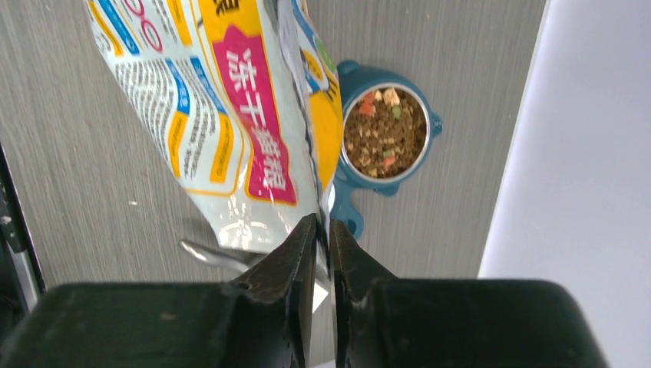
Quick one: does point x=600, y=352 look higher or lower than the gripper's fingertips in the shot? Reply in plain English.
Point x=600, y=352 is lower in the shot.
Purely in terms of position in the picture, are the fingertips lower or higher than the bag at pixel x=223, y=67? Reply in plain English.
In the picture, the fingertips appear lower than the bag at pixel x=223, y=67.
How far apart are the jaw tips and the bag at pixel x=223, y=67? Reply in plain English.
Around 0.086 metres to the bag.
